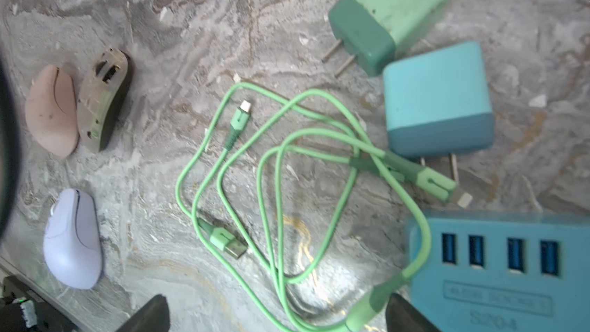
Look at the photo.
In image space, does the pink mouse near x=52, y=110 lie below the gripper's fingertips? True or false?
false
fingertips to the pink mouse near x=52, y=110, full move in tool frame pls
left: 0.275 meters, up: 0.028 meters and forward: 0.219 meters
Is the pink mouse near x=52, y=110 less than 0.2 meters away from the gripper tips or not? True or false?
false
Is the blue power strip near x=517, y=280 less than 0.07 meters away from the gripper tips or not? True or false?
false
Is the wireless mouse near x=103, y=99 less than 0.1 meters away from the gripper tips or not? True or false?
false
